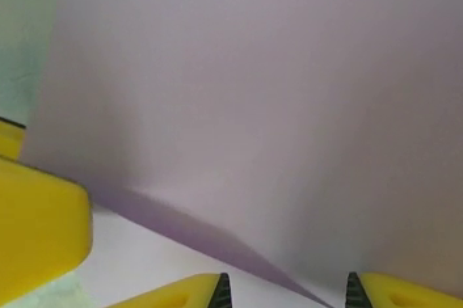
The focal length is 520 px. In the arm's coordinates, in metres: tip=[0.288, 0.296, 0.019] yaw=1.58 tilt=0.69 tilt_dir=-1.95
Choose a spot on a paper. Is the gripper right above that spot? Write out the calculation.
Paper: pixel (327, 25)
Spot straight below the gripper: (309, 284)
Offset right in the picture ≈ 0.003 m
Offset up in the picture ≈ 0.049 m
Picture right, in the arm's axes = (cos(yaw), sin(yaw)) = (cos(1.58), sin(1.58)) = (-0.009, 1.000)
Picture up, in the arm's axes = (-sin(yaw), cos(yaw)) = (-1.000, -0.009)
Move = offset right × picture right + offset up × picture up = 0.003 × (-0.009, 1.000) + 0.049 × (-1.000, -0.009) = (-0.049, 0.003) m
Goal = tip + move = (0.288, 0.296) + (-0.049, 0.003) = (0.239, 0.299) m
Length of the move = √((-0.049)² + 0.003²) = 0.049 m
Lined up (within 0.02 m)? 0.049 ≥ 0.02, so no
